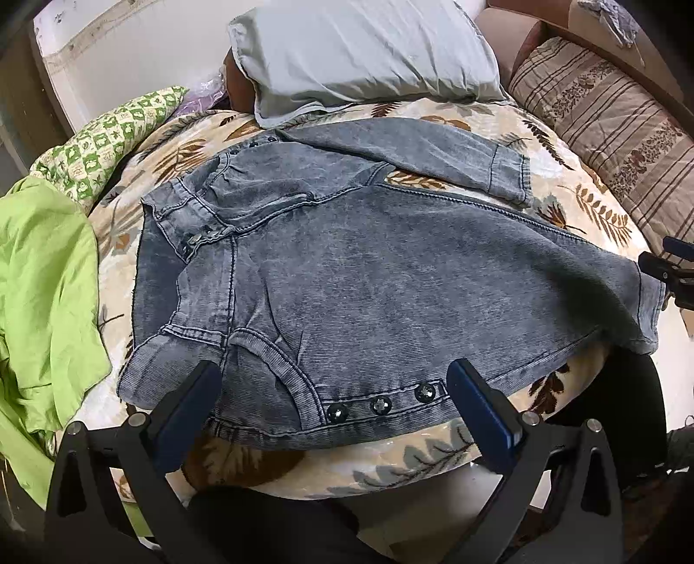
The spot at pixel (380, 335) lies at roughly twenty centimetres from the camera.
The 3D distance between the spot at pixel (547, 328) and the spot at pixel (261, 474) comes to twenty-seven centimetres.
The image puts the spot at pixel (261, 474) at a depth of seventeen centimetres.
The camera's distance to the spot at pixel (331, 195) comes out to twenty-nine centimetres.
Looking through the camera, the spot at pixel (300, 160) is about thirty-five centimetres away.
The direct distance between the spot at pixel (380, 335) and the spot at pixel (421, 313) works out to four centimetres.
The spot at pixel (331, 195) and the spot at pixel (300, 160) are eleven centimetres apart.
